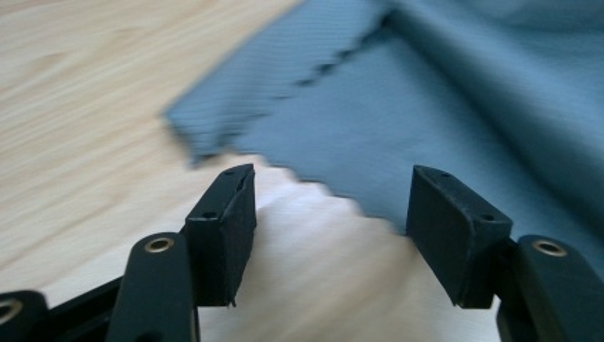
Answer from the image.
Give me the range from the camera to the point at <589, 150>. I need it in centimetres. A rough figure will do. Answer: 11
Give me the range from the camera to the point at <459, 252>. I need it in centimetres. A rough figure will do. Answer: 7
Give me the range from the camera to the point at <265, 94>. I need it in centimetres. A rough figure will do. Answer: 13
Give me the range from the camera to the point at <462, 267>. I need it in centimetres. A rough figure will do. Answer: 7
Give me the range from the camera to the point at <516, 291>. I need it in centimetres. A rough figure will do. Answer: 6
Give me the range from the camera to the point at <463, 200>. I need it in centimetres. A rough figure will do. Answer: 7
